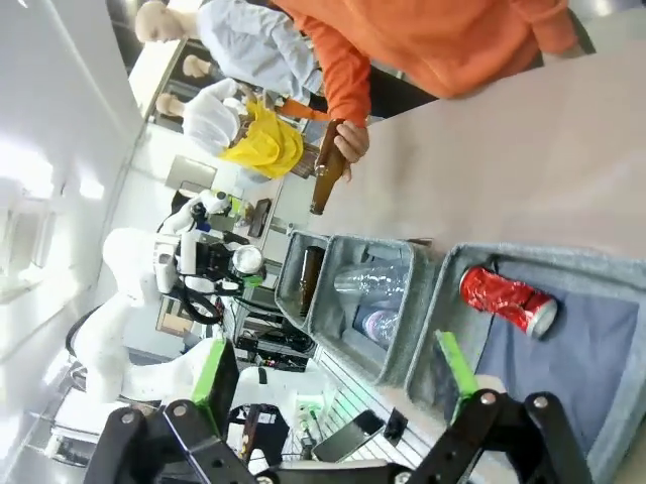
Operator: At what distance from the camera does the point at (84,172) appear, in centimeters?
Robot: 323.1 cm
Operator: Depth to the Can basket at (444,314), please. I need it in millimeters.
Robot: 456 mm
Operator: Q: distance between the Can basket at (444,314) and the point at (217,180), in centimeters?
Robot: 576.7 cm
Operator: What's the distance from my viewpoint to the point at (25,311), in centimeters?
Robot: 241.5 cm
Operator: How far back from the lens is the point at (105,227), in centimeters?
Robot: 453.5 cm
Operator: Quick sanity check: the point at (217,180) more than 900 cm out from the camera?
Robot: no
